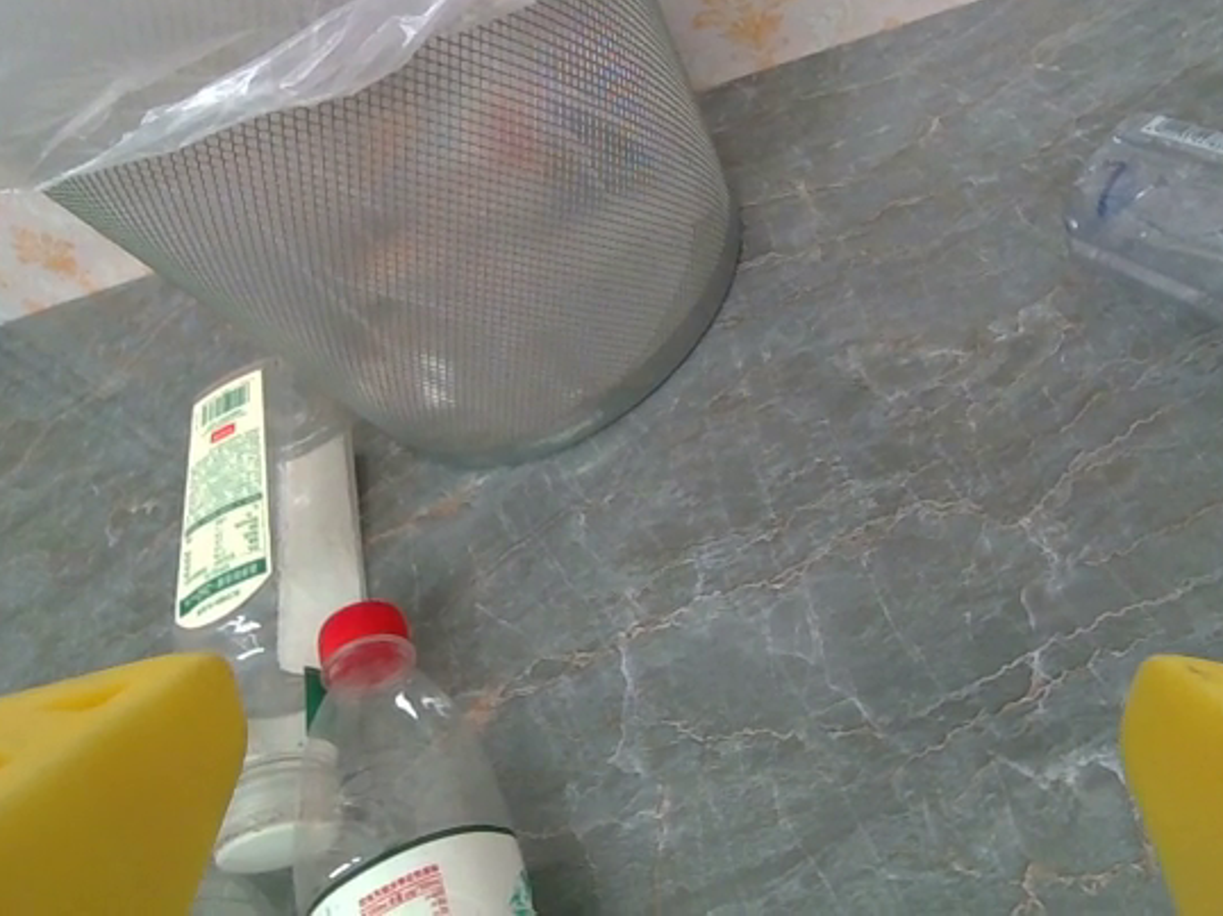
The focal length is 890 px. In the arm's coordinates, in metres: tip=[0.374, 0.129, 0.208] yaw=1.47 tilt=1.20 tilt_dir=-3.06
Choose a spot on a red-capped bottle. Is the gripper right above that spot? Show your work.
Red-capped bottle: pixel (398, 780)
Where the gripper would land: below the image
Offset right in the image ~ -0.159 m
Offset up in the image ~ 0.044 m
Image right, in the arm's axes = (cos(yaw), sin(yaw)) = (cos(1.47), sin(1.47)) = (0.101, 0.995)
Image up, in the arm's axes = (-sin(yaw), cos(yaw)) = (-0.995, 0.101)
Move = offset right * image right + offset up * image up = -0.159 * (0.101, 0.995) + 0.044 * (-0.995, 0.101) = (-0.060, -0.154) m
Target = tip + move = (0.374, 0.129) + (-0.060, -0.154) = (0.314, -0.025) m
Distance to move = sqrt((-0.060)**2 + (-0.154)**2) = 0.165 m
Lined up (within 0.02 m)? 0.165 >= 0.02, so no
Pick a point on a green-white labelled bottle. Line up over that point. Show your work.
Green-white labelled bottle: pixel (239, 553)
Where the gripper would land: below the image
Offset right in the image ~ -0.239 m
Offset up in the image ~ 0.129 m
Image right, in the arm's axes = (cos(yaw), sin(yaw)) = (cos(1.47), sin(1.47)) = (0.101, 0.995)
Image up, in the arm's axes = (-sin(yaw), cos(yaw)) = (-0.995, 0.101)
Move = offset right * image right + offset up * image up = -0.239 * (0.101, 0.995) + 0.129 * (-0.995, 0.101) = (-0.152, -0.225) m
Target = tip + move = (0.374, 0.129) + (-0.152, -0.225) = (0.222, -0.096) m
Distance to move = sqrt((-0.152)**2 + (-0.225)**2) = 0.272 m
Lined up before moving (within 0.02 m)? 0.272 >= 0.02, so no
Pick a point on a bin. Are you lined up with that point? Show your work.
Bin: pixel (398, 167)
Where the gripper would land: below the image
Offset right in the image ~ -0.110 m
Offset up in the image ~ 0.189 m
Image right, in the arm's axes = (cos(yaw), sin(yaw)) = (cos(1.47), sin(1.47)) = (0.101, 0.995)
Image up, in the arm's axes = (-sin(yaw), cos(yaw)) = (-0.995, 0.101)
Move = offset right * image right + offset up * image up = -0.110 * (0.101, 0.995) + 0.189 * (-0.995, 0.101) = (-0.199, -0.090) m
Target = tip + move = (0.374, 0.129) + (-0.199, -0.090) = (0.175, 0.039) m
Distance to move = sqrt((-0.199)**2 + (-0.090)**2) = 0.218 m
Lined up (within 0.02 m)? 0.218 >= 0.02, so no
